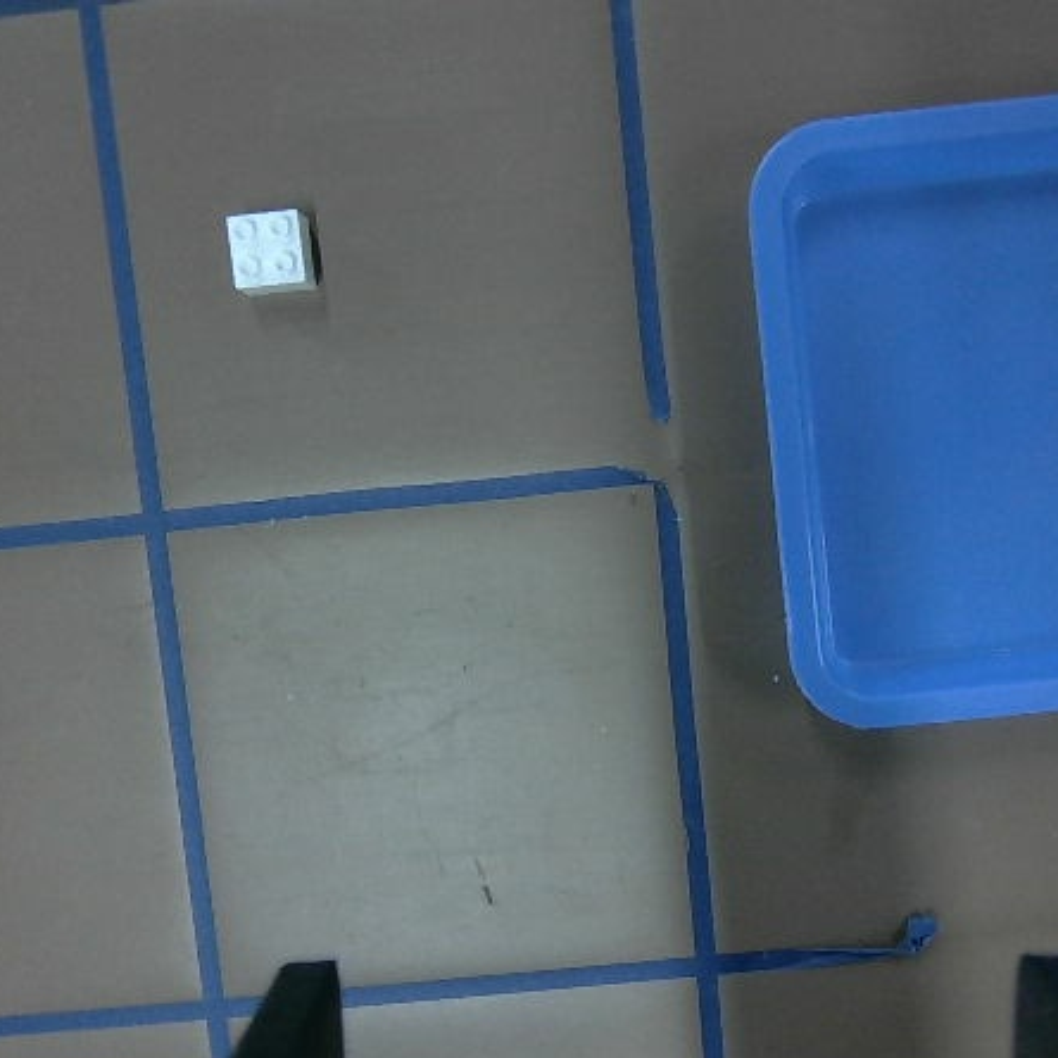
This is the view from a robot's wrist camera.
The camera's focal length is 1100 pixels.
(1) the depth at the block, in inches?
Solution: 19
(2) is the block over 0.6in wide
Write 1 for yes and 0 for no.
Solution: 1
